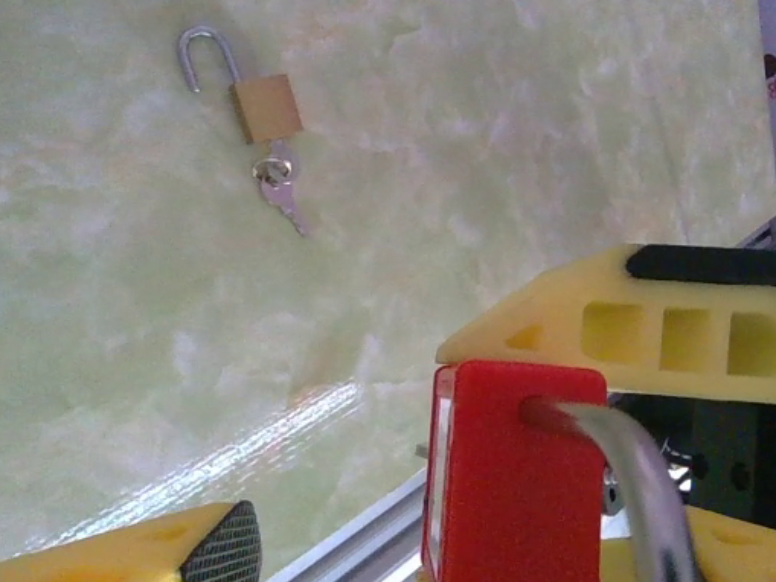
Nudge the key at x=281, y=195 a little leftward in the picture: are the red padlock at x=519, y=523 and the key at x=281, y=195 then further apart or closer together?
further apart
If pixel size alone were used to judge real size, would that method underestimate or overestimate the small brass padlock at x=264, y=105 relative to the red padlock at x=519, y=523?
underestimate
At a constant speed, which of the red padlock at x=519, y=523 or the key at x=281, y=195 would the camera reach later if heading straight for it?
the key
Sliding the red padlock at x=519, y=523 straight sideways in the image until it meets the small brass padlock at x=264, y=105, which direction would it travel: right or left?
left
